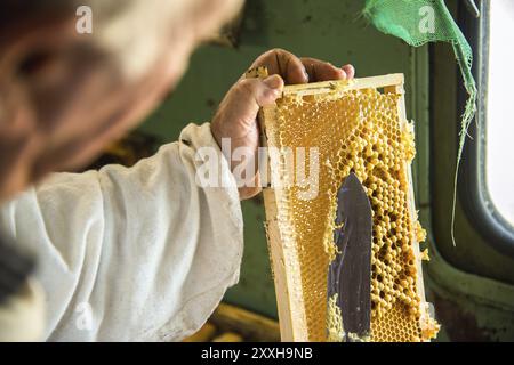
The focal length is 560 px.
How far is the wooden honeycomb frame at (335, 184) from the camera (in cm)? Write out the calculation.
Edge pixels: (326, 82), (360, 338)
Real size ≈ 36.1 cm
Size in pixels = √((360 − 326)² + (338 − 82)²) = 258 px
Depth = focal length × real size / size in pixels = 560 × 36.1 / 258 = 78.4 cm
